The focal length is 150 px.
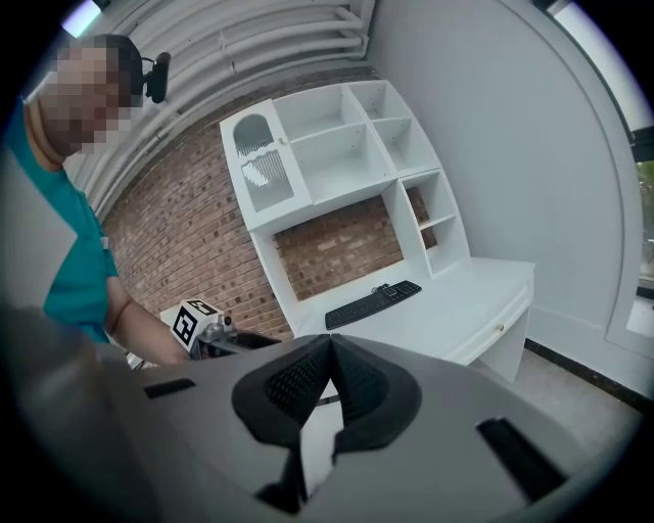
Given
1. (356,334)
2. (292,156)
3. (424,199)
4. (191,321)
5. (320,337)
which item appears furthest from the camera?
(424,199)

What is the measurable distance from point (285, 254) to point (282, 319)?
43.2cm

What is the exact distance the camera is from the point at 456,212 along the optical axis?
2.152ft

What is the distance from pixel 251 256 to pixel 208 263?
1.129 feet

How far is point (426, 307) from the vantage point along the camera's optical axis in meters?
0.496

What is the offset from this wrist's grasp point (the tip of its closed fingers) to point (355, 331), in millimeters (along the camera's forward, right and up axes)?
(434, 100, -205)

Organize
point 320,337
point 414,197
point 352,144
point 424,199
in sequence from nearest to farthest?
1. point 320,337
2. point 352,144
3. point 424,199
4. point 414,197

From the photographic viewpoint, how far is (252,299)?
956mm

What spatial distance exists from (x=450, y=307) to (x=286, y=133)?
47.63 inches

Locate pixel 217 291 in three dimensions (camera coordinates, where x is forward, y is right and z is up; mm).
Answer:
(940, -792, -211)

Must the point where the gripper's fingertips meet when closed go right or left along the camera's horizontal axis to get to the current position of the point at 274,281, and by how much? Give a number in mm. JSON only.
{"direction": "left", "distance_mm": 237}

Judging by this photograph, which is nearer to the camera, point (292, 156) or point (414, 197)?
point (292, 156)

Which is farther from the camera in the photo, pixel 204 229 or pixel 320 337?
pixel 204 229

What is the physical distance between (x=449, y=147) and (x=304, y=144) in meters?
0.900

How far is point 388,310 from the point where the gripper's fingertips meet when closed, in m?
0.557

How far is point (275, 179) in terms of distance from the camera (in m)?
0.589

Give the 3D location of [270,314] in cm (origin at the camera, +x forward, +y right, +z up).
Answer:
(97.0, -39.8, -35.2)

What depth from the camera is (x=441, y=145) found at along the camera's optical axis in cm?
74.7

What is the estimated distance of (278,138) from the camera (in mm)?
561

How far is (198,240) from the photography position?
2.957 ft

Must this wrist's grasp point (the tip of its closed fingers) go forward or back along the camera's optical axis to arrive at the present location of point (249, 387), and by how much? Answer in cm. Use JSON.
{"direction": "back", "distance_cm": 6.0}

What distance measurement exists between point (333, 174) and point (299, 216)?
35.7 centimetres

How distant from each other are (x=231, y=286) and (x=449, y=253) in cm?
141.1

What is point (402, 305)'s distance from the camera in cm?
57.6

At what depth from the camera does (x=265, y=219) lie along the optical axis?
0.597 meters

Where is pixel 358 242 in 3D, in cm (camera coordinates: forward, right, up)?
(94.9, 17.6, 11.8)

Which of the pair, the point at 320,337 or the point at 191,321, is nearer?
the point at 320,337
